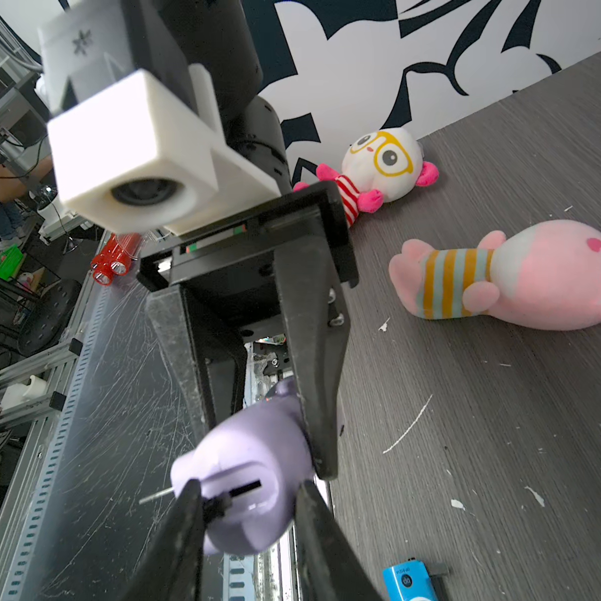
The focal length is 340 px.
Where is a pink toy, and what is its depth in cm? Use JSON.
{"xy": [551, 278], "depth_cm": 28.9}
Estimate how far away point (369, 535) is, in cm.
32.5
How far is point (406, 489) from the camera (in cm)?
33.0
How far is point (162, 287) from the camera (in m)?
0.170
